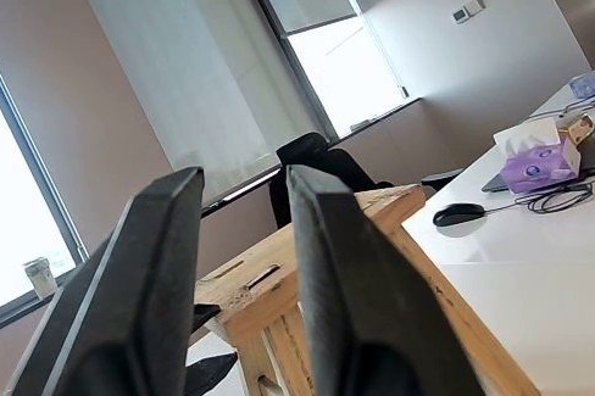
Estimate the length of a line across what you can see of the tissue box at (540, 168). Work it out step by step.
Real size ≈ 7.9 cm
Endpoints: (534, 146), (546, 186)
Size in the image = √((546 - 534)² + (186 - 146)²) = 42 px
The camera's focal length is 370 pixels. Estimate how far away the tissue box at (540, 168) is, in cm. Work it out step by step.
Distance = focal length × real size / size in the image = 370 × 7.9 / 42 = 69.6 cm
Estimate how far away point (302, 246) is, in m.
0.080
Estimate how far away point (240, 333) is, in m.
0.241
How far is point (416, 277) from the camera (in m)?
0.064
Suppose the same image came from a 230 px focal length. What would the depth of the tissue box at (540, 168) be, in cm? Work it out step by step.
Distance = focal length × real size / size in the image = 230 × 7.9 / 42 = 43.3 cm
